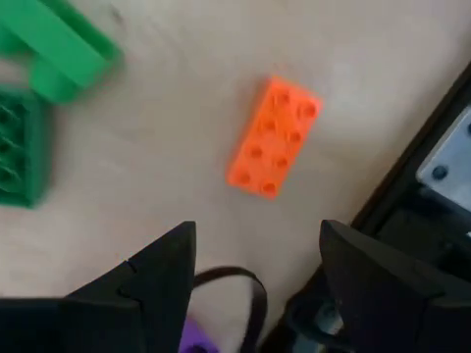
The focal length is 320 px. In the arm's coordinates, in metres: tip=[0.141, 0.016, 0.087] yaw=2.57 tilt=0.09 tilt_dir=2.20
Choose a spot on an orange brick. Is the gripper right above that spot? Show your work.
Orange brick: at (273, 136)
Where the gripper would land: (233, 160)
Error right in the picture ≈ 0.022 m
Error up in the picture ≈ 0.013 m
Picture right, in the arm's axes = (cos(yaw), sin(yaw)) = (cos(2.57), sin(2.57)) = (-0.841, 0.541)
Picture up, in the arm's axes = (-sin(yaw), cos(yaw)) = (-0.541, -0.841)
Move = error right × picture right + error up × picture up = 0.022 × (-0.841, 0.541) + 0.013 × (-0.541, -0.841) = (-0.026, 0.001) m
New position = tip + move = (0.141, 0.016) + (-0.026, 0.001) = (0.115, 0.017) m
Length of the move = √((-0.026)² + 0.001²) = 0.026 m
Lined up (within 0.02 m)? 0.026 ≥ 0.02, so no
